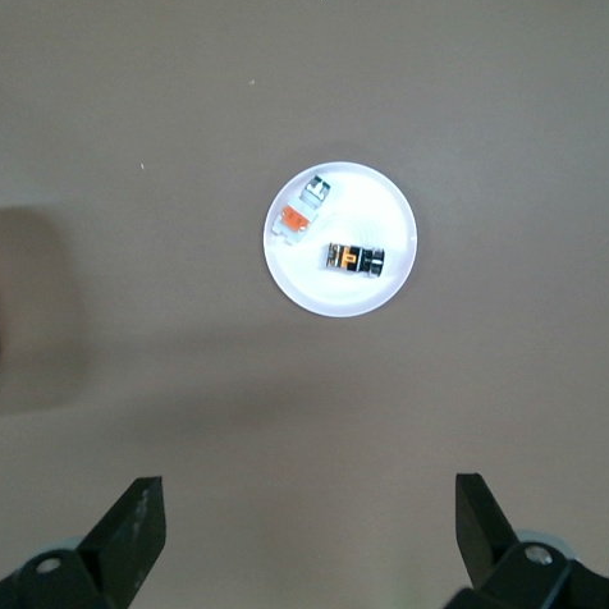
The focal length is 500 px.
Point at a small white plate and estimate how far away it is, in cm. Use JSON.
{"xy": [366, 213], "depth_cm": 60.5}
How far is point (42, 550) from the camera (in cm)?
65.7
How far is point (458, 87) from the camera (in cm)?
59.2
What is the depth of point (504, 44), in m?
0.587
